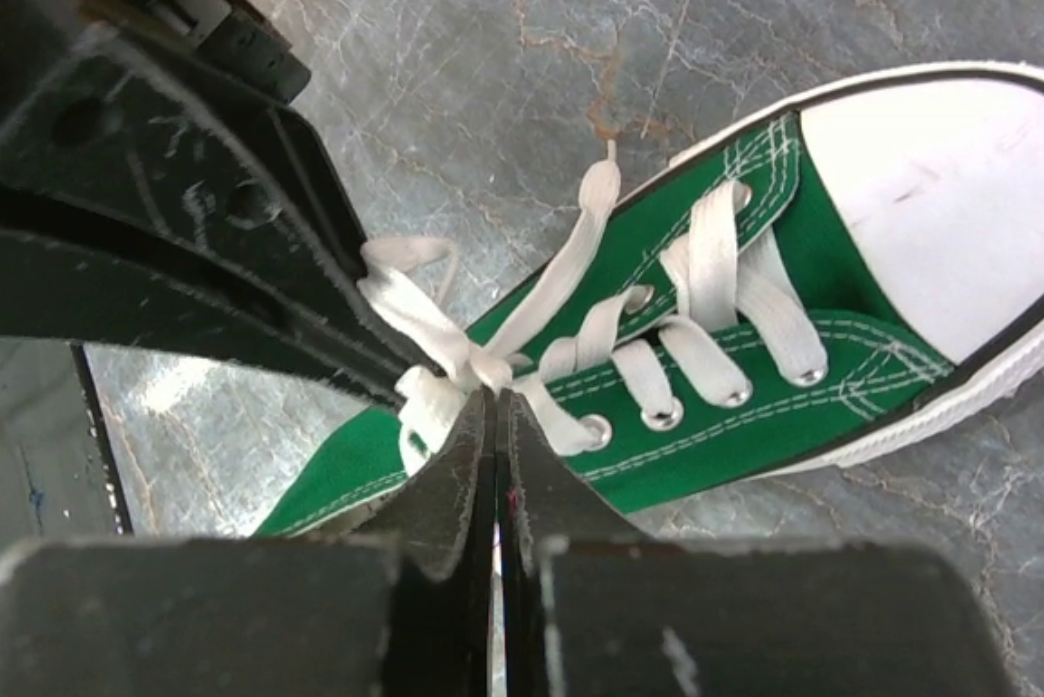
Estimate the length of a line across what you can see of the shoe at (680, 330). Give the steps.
True span: about 8.4 cm
Endpoints: (644, 185), (719, 483)
Apparent span = sqrt((719 - 644)^2 + (483 - 185)^2) = 307 px
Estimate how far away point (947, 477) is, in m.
0.183
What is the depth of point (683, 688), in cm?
3.0
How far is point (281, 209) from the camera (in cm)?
11.9
